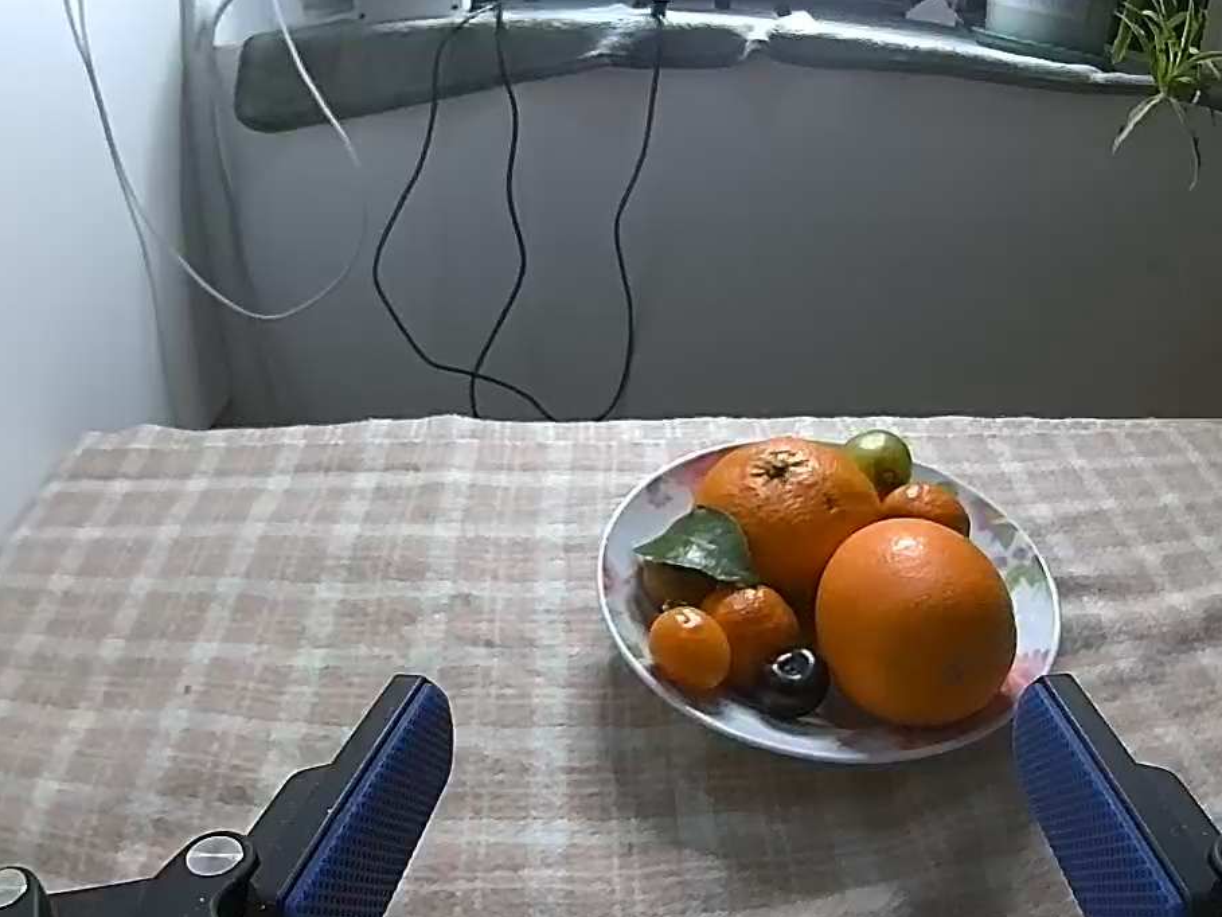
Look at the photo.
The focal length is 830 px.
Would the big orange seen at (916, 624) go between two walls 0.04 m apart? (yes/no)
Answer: no
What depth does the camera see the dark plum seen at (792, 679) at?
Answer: 26.0 cm
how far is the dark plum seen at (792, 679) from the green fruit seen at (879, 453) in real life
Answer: 12.2 cm
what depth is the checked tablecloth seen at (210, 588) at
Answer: 30.7 cm
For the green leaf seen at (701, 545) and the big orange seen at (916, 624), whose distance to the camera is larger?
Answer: the green leaf
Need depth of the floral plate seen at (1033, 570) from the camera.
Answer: 31.9 cm
